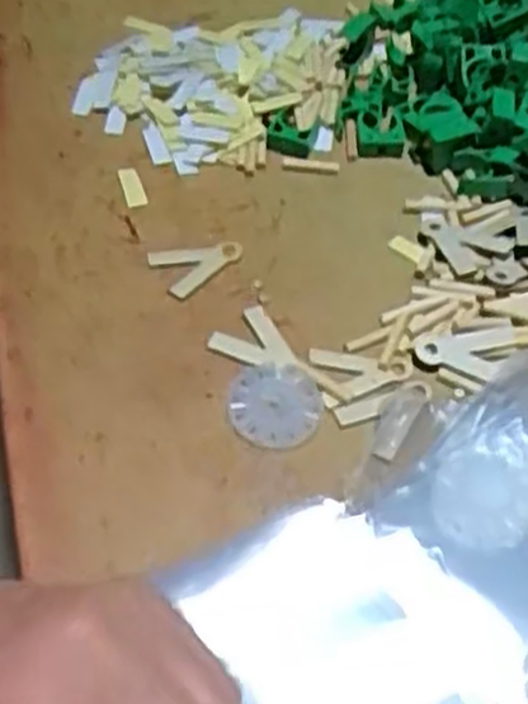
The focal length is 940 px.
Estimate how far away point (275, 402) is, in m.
0.390
